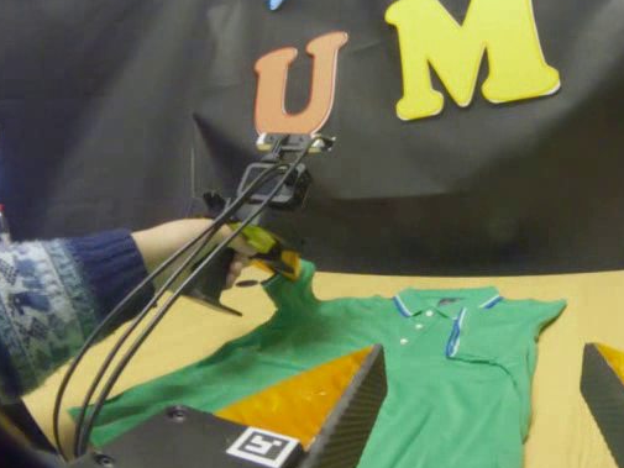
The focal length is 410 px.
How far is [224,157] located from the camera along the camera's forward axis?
3.823 feet

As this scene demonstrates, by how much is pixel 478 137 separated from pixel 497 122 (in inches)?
1.89

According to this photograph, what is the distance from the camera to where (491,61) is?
0.599 metres

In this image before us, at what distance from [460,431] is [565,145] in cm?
54.4

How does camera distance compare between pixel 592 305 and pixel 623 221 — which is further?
pixel 623 221

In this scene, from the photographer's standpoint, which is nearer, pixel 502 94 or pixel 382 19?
pixel 502 94

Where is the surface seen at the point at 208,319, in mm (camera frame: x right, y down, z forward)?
(-196, 169, 676)

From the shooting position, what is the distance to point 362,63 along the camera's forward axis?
0.826 m

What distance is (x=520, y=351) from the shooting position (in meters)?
0.372

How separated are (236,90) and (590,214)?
3.327ft

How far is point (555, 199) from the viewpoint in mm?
590

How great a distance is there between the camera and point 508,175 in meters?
0.634

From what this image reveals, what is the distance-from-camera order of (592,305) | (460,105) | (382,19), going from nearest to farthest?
(592,305)
(460,105)
(382,19)

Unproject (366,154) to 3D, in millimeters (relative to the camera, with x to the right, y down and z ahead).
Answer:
(115, -193, 841)

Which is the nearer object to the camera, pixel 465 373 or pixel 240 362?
pixel 465 373

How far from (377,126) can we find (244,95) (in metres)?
0.492

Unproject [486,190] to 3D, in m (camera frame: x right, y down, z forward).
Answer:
(0.319, -0.089, 0.674)

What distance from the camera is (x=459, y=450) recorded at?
255 millimetres

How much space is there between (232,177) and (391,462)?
1.016 meters

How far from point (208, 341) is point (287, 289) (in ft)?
0.547

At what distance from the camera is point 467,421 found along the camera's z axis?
0.949 ft

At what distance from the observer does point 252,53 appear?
1.097 meters

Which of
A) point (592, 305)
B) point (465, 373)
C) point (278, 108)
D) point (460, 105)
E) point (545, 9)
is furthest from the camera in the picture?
point (278, 108)
